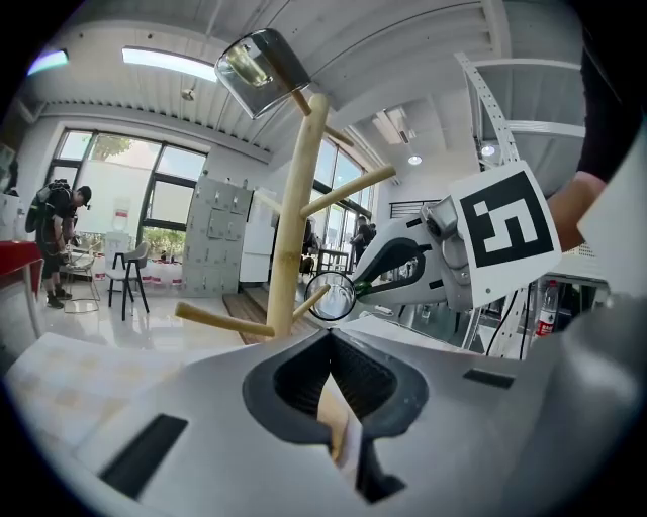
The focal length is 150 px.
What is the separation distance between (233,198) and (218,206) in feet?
0.860

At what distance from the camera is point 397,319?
5.554 feet

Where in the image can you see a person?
(61, 232)

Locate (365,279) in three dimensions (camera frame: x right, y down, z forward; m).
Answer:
(0.046, 0.029, 0.175)

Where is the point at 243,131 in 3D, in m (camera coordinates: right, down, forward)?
(-1.516, -2.231, 2.123)

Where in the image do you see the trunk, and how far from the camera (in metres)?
(298,203), 0.108 metres

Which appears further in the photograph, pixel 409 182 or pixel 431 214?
pixel 409 182

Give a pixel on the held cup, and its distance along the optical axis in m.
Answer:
(331, 297), 0.169 m

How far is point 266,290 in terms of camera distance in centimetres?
245.3

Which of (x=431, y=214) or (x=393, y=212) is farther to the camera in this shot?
(x=393, y=212)

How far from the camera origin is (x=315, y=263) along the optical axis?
388.2 centimetres

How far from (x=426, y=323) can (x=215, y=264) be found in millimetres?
3304

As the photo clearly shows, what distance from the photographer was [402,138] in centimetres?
389.5

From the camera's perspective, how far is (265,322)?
155.5 cm

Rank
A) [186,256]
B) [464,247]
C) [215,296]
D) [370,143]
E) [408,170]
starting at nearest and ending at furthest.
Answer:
[464,247] → [186,256] → [215,296] → [370,143] → [408,170]

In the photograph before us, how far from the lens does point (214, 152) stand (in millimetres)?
2140

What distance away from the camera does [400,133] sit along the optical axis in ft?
12.163

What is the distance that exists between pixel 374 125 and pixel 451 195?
6.013 m

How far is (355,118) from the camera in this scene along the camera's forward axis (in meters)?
1.523

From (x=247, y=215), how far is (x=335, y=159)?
3.797 meters
